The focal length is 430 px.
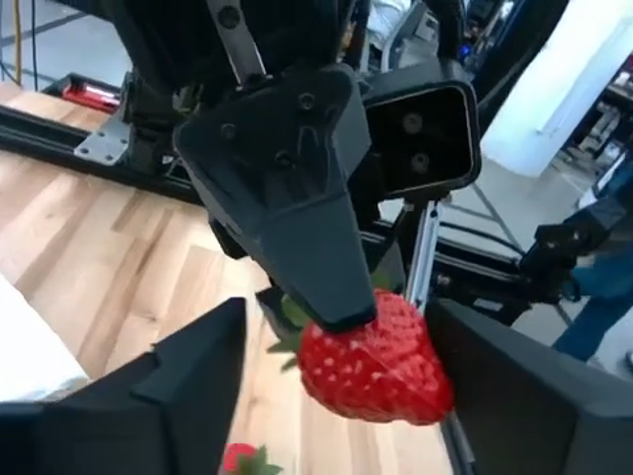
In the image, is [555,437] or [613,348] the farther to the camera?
[613,348]

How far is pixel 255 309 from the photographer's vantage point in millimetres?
441

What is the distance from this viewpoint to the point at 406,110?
6.65 inches

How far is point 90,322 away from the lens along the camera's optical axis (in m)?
0.359

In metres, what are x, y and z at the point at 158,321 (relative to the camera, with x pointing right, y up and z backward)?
(-0.145, -0.077, -0.386)

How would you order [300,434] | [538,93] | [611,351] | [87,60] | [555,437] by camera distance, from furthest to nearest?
[538,93] → [87,60] → [611,351] → [300,434] → [555,437]

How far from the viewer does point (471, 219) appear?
9.442 ft

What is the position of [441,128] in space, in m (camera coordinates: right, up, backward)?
(0.050, 0.043, -0.173)

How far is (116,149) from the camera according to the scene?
21.32 inches

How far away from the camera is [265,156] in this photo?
0.124 metres

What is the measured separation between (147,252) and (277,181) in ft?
1.235

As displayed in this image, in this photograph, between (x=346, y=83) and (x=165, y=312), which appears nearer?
(x=346, y=83)

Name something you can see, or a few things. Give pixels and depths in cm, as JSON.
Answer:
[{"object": "strawberry", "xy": [377, 363], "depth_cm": 8.7}]

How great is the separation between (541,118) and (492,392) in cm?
409.3

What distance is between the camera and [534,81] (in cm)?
345.0

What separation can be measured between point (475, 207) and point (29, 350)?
3.058 m

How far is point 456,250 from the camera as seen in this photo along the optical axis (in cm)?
67.4

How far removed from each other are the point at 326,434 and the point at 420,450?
88 millimetres
